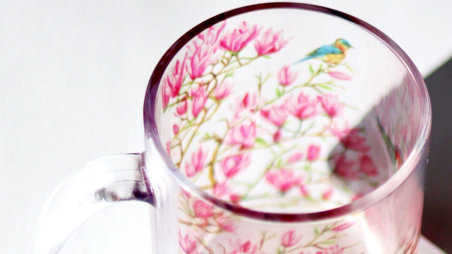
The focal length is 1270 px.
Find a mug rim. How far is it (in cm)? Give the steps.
Pixel: (275, 215)
Endpoints: (144, 101), (428, 137)
Span in the image = sqrt((428 - 144)^2 + (137 - 101)^2) = 286 px
Physical span: about 7.2 cm
Depth = focal length * physical span / span in the image = 1270 * 7.2 / 286 = 32.0 cm
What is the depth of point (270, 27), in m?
0.350
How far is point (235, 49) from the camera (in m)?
0.350
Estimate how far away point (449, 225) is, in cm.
40.7
